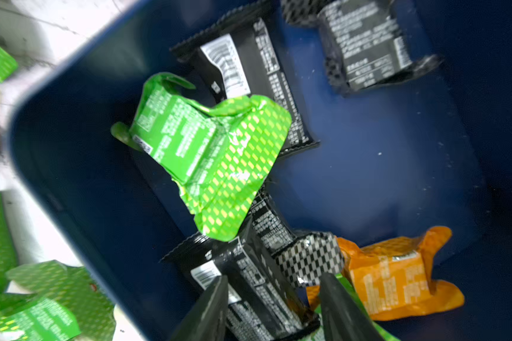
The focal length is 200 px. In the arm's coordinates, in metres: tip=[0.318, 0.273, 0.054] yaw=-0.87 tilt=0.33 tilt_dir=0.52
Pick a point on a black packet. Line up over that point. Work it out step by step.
Black packet: at (261, 302)
Spot straight below the gripper: (272, 278)
Offset right in the picture ≈ -0.007 m
Offset up in the picture ≈ -0.013 m
Picture right, in the arm's axes = (cos(yaw), sin(yaw)) = (cos(-0.87), sin(-0.87)) = (0.645, -0.764)
Picture up, in the arm's axes = (-sin(yaw), cos(yaw)) = (0.764, 0.645)
Move = offset right × picture right + offset up × picture up = -0.007 × (0.645, -0.764) + (-0.013) × (0.764, 0.645) = (-0.014, -0.003) m
Target = tip + move = (0.318, 0.273) + (-0.014, -0.003) = (0.304, 0.270) m
Distance to move = √((-0.014)² + (-0.003)²) = 0.014 m
Lined up to begin with (within 0.02 m)? 0.014 < 0.02, so yes
